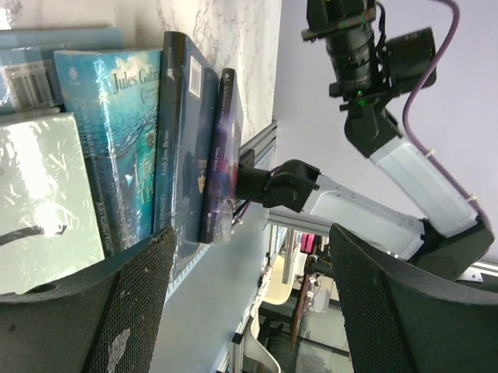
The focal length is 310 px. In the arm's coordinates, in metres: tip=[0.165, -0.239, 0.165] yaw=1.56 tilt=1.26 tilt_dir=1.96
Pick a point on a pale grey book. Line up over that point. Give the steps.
Pale grey book: pixel (49, 228)
Where the gripper would land: (64, 189)
Offset right in the picture ≈ -0.016 m
Offset up in the picture ≈ -0.020 m
Picture right, in the arm's axes = (cos(yaw), sin(yaw)) = (cos(1.56), sin(1.56)) = (0.011, 1.000)
Picture up, in the arm's axes = (-sin(yaw), cos(yaw)) = (-1.000, 0.011)
Move = offset right × picture right + offset up × picture up = -0.016 × (0.011, 1.000) + (-0.020) × (-1.000, 0.011) = (0.020, -0.016) m
New position = tip + move = (0.165, -0.239) + (0.020, -0.016) = (0.185, -0.255) m
Length of the move = √(0.020² + (-0.016)²) = 0.026 m
Lined up already (within 0.02 m)? 0.026 ≥ 0.02, so no
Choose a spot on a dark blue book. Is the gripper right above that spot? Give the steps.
Dark blue book: pixel (215, 231)
Where the gripper would land: (64, 189)
Offset right in the picture ≈ 0.138 m
Offset up in the picture ≈ -0.123 m
Picture right, in the arm's axes = (cos(yaw), sin(yaw)) = (cos(1.56), sin(1.56)) = (0.011, 1.000)
Picture up, in the arm's axes = (-sin(yaw), cos(yaw)) = (-1.000, 0.011)
Move = offset right × picture right + offset up × picture up = 0.138 × (0.011, 1.000) + (-0.123) × (-1.000, 0.011) = (0.125, 0.137) m
New position = tip + move = (0.165, -0.239) + (0.125, 0.137) = (0.290, -0.102) m
Length of the move = √(0.125² + 0.137²) = 0.185 m
Lined up (within 0.02 m)? 0.185 ≥ 0.02, so no
